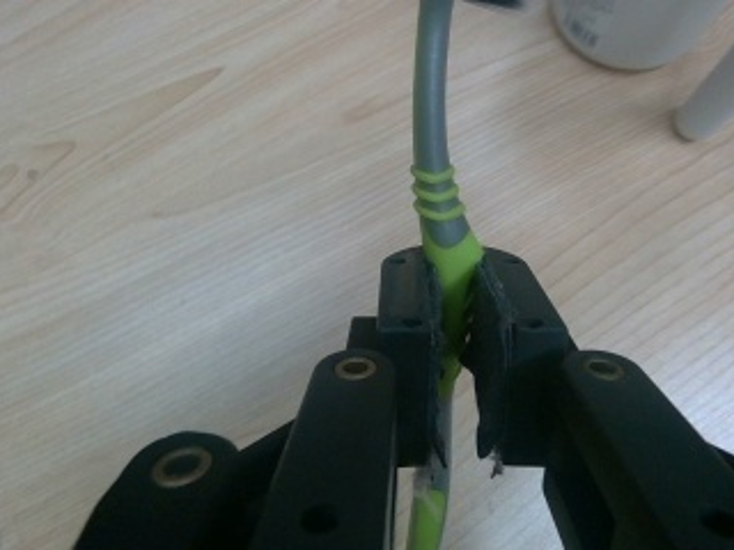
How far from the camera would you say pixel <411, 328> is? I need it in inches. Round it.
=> 3 in.
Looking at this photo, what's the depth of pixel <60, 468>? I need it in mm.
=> 188 mm.
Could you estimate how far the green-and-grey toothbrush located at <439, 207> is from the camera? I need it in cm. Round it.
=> 9 cm.
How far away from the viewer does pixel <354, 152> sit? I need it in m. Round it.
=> 0.22 m.
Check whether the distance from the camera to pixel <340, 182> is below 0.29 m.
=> Yes.
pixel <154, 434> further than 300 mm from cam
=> No.
